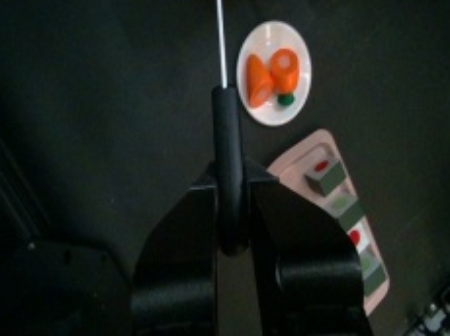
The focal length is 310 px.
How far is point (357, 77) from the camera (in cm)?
40.8
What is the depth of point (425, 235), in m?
0.44
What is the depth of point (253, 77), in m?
0.36
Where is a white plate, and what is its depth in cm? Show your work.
Location: (265, 40)
Opposite edges: (237, 74), (310, 74)
Size in the image = 310 - 237 = 73 px
Actual size ~ 9.4 cm
Depth = focal length * actual size / size in the image = 310 * 9.4 / 73 = 39.9 cm
